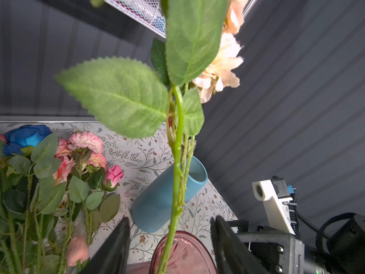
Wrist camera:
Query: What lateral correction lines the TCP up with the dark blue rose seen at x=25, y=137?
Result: Left by 24.0 cm
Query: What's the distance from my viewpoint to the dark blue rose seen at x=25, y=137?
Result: 25.3 cm
